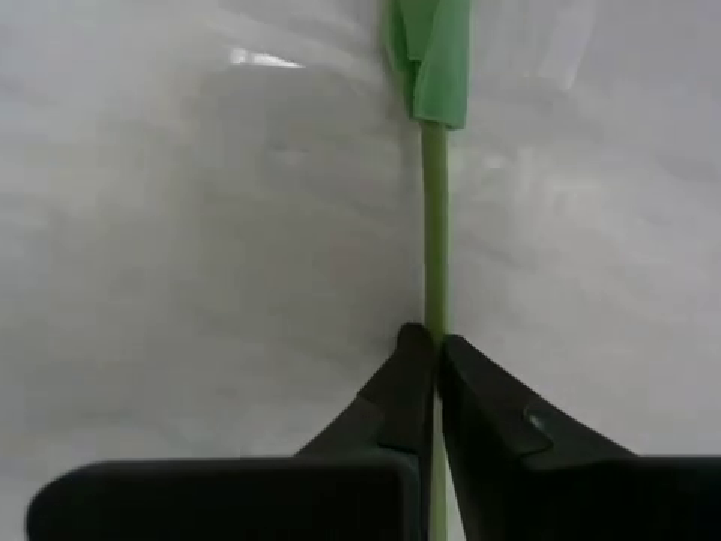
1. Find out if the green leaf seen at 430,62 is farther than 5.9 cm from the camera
Yes
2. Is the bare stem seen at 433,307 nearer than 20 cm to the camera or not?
Yes
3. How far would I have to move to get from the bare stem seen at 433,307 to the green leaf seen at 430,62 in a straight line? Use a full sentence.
The segment joining the bare stem seen at 433,307 and the green leaf seen at 430,62 has a length of 5.0 cm.
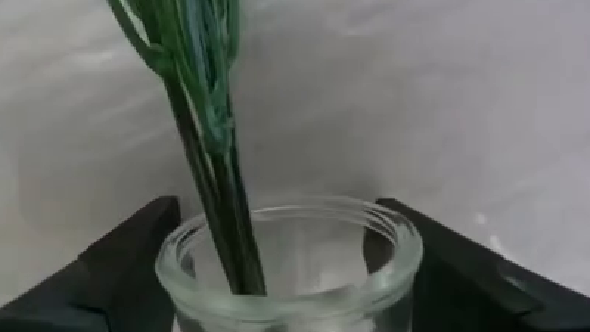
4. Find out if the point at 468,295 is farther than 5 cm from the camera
Yes
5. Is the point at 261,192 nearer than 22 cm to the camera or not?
Yes
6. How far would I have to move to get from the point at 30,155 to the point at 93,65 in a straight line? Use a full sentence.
The segment joining the point at 30,155 and the point at 93,65 has a length of 2.7 cm.
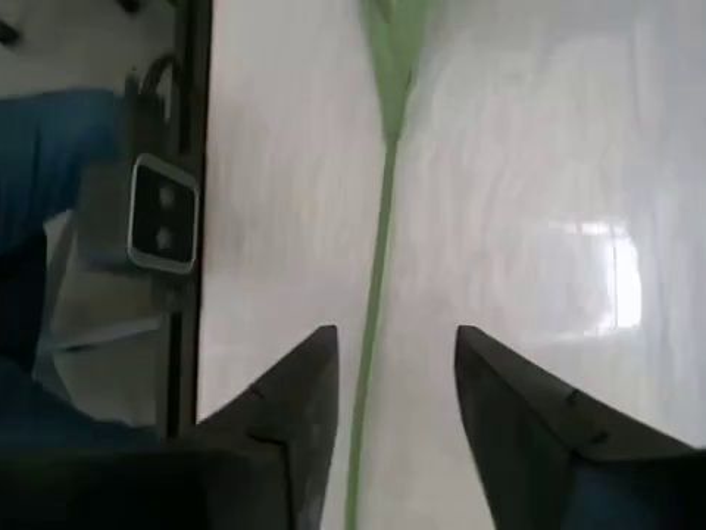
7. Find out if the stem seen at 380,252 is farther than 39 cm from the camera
No
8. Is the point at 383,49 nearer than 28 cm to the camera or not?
Yes
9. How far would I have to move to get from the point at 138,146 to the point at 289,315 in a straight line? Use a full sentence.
The segment joining the point at 138,146 and the point at 289,315 has a length of 9.4 cm.
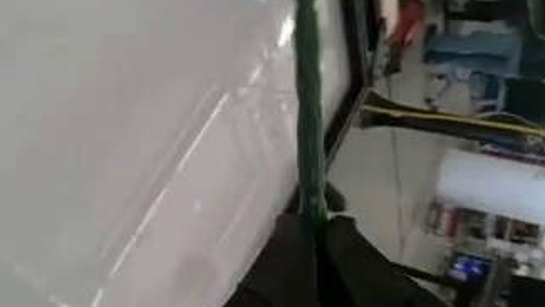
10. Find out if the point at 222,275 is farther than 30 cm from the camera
Yes
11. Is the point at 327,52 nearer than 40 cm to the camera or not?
No
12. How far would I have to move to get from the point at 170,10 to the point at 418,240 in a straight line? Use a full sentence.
The segment joining the point at 170,10 and the point at 418,240 has a length of 353.1 cm.
